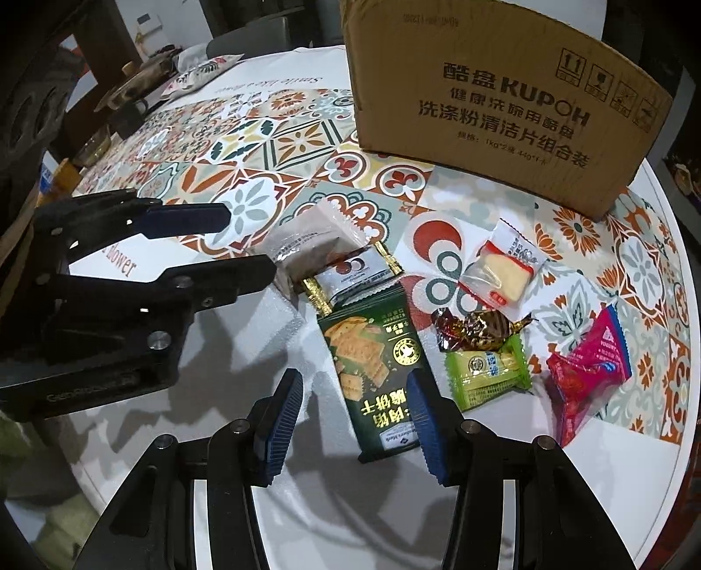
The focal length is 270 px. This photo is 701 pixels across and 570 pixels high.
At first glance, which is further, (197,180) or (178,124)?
(178,124)

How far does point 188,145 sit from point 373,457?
426mm

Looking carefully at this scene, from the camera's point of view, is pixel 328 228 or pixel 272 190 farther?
pixel 272 190

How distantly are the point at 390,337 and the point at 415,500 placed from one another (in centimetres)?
9.3

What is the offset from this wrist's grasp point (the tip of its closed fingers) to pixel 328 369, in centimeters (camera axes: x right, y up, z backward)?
(-1.6, -0.1, -1.9)

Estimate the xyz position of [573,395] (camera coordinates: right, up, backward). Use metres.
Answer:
(0.117, -0.050, -0.103)

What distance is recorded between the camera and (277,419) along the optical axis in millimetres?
86

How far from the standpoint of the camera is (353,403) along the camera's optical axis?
0.128m

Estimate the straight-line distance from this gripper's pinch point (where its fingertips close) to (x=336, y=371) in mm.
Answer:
15

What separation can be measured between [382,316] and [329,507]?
11.3cm

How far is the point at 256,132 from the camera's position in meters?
0.262

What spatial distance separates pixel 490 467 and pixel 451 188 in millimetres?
193

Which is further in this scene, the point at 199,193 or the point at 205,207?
the point at 199,193

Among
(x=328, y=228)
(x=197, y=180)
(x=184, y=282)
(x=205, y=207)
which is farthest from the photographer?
(x=197, y=180)

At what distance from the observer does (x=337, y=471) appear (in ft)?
0.410

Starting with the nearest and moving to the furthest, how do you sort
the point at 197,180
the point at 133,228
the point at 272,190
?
the point at 133,228
the point at 272,190
the point at 197,180

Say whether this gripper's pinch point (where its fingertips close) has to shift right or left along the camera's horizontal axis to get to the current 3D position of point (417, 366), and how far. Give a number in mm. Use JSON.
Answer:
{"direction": "right", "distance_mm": 31}

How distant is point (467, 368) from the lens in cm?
12.9

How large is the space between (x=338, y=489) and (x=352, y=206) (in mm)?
186

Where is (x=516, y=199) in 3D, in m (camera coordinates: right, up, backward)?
(0.132, 0.083, -0.180)

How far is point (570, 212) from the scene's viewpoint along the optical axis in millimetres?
171

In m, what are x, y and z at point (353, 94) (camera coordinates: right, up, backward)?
(-0.001, 0.158, -0.162)

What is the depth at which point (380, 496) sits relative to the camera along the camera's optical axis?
117 mm

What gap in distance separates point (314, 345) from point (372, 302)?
0.136 feet

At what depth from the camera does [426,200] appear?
187 mm

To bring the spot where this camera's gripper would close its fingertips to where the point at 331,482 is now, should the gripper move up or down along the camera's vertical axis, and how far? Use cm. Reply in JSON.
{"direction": "down", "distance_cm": 6.1}

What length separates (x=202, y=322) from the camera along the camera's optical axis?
0.170 meters
